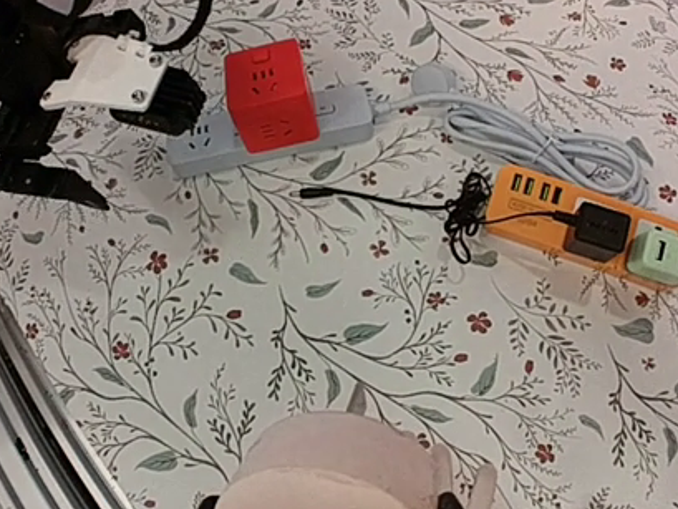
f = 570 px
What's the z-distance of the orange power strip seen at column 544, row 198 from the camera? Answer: 0.388 m
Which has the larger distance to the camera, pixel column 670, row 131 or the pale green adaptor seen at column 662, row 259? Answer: pixel column 670, row 131
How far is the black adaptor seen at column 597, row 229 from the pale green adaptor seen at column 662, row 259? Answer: 0.051 m
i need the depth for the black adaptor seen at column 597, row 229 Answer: 0.350 m
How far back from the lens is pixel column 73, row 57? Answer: 0.303 m
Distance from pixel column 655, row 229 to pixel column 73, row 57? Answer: 0.398 m
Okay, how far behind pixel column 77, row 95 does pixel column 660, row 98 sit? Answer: 0.159 m
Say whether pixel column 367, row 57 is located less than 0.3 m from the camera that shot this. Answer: no
